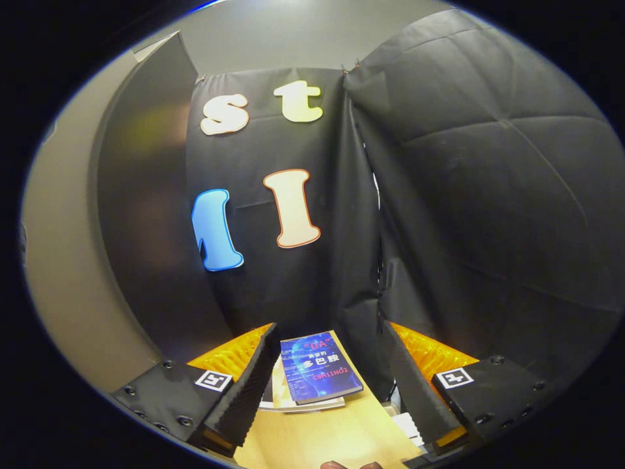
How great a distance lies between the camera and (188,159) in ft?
1.996

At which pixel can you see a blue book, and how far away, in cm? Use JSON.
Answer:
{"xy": [319, 368], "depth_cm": 44.1}

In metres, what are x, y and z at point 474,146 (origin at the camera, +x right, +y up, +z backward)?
(0.330, 0.214, -0.298)

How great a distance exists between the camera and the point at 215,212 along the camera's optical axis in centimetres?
64.6

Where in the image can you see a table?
[329,443]

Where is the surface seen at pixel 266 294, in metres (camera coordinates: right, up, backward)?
(-0.180, -0.258, -0.758)

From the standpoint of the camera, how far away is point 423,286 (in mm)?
603

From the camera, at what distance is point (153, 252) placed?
274 mm

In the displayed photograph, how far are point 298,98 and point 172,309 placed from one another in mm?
943

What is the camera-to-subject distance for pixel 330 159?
2.589 feet

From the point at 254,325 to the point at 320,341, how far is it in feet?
1.071

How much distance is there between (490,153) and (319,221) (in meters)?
0.639

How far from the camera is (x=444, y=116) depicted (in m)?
0.342

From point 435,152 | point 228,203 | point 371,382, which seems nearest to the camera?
point 435,152

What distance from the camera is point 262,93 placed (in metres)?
0.683

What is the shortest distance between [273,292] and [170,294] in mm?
500

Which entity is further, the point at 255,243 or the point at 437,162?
the point at 255,243

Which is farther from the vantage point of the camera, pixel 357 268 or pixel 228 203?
pixel 357 268

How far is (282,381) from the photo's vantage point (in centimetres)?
43.2
